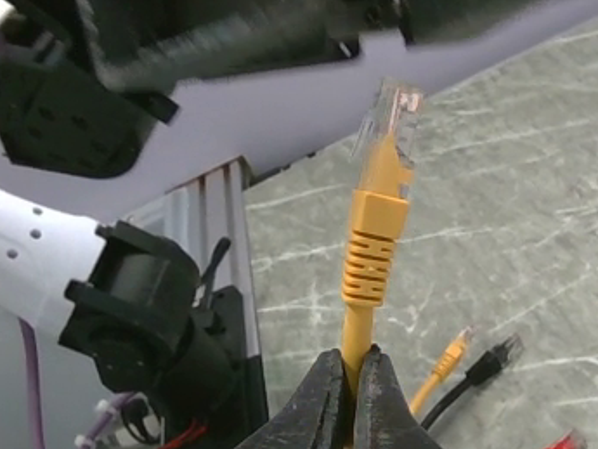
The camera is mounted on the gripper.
Question: Quick one: depth of point column 458, row 390?
1) 3.5 inches
2) 16.4 inches
3) 7.6 inches
4) 1.6 inches
Answer: 2) 16.4 inches

Question: Depth estimate for point column 127, row 340, please.
1) 29.9 inches
2) 16.6 inches
Answer: 2) 16.6 inches

Question: I'd like to know which is nearer the camera: point column 338, row 371 or point column 293, row 108.
1) point column 338, row 371
2) point column 293, row 108
Answer: 1) point column 338, row 371

Question: Tell me how far into the scene point column 387, row 403 sits, measured from the camera.
1) 1.4 inches
2) 2.0 inches
3) 4.3 inches
4) 2.9 inches
Answer: 3) 4.3 inches

Question: Would point column 224, row 91 be more than 60 inches from the camera in this shot?
1) No
2) Yes
Answer: 1) No

Question: Estimate the true distance between point column 387, row 403 and point column 458, row 390.
1) 22.9 inches
2) 40.4 inches
3) 12.9 inches
Answer: 3) 12.9 inches

Question: How far is point column 110, row 312 from me, looking through this camera?
1) 9.3 inches
2) 16.2 inches
Answer: 2) 16.2 inches

Question: Report the point-to-point distance between point column 293, row 108 and point column 338, row 371.
1) 24.0 inches
2) 17.0 inches
Answer: 1) 24.0 inches

